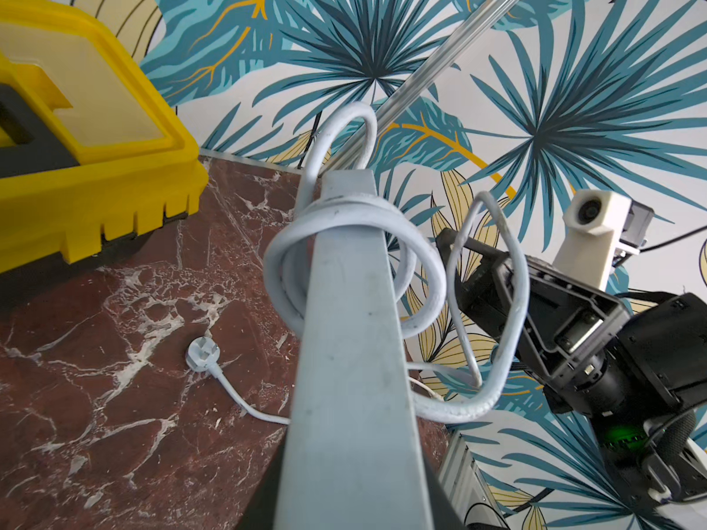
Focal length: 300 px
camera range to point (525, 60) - 607 mm
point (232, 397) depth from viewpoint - 377 mm
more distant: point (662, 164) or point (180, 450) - point (662, 164)
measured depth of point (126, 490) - 269 mm
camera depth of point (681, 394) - 240 mm
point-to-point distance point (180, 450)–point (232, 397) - 75 mm
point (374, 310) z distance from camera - 83 mm
